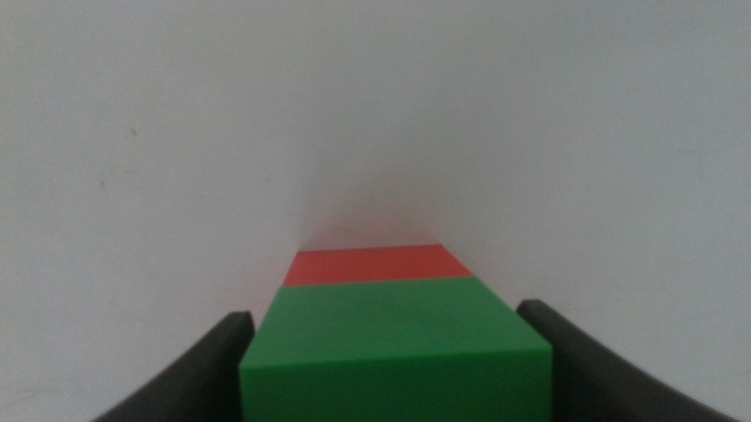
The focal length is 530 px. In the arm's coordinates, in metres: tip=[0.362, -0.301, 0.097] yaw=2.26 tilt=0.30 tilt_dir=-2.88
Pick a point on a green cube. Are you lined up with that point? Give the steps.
Green cube: at (393, 351)
Going straight down, the gripper lands at: (392, 349)
Error right in the image ≈ -0.005 m
Error up in the image ≈ 0.010 m
Image right, in the arm's axes = (cos(yaw), sin(yaw)) = (cos(2.26), sin(2.26)) = (-0.636, 0.772)
Image up, in the arm's axes = (-sin(yaw), cos(yaw)) = (-0.772, -0.636)
Move = error right × image right + error up × image up = -0.005 × (-0.636, 0.772) + 0.010 × (-0.772, -0.636) = (-0.005, -0.010) m
Target = tip + move = (0.362, -0.301) + (-0.005, -0.010) = (0.357, -0.311) m
Distance to move = √((-0.005)² + (-0.010)²) = 0.011 m
Lined up (within 0.02 m)? 0.011 < 0.02, so yes
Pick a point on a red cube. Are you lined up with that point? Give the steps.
Red cube: at (376, 264)
Going straight down, the gripper lands at: (392, 349)
Error right in the image ≈ 0.001 m
Error up in the image ≈ 0.012 m
Image right, in the arm's axes = (cos(yaw), sin(yaw)) = (cos(2.26), sin(2.26)) = (-0.636, 0.772)
Image up, in the arm's axes = (-sin(yaw), cos(yaw)) = (-0.772, -0.636)
Move = error right × image right + error up × image up = 0.001 × (-0.636, 0.772) + 0.012 × (-0.772, -0.636) = (-0.010, -0.007) m
Target = tip + move = (0.362, -0.301) + (-0.010, -0.007) = (0.352, -0.308) m
Distance to move = √((-0.010)² + (-0.007)²) = 0.012 m
Lined up (within 0.02 m)? 0.012 < 0.02, so yes
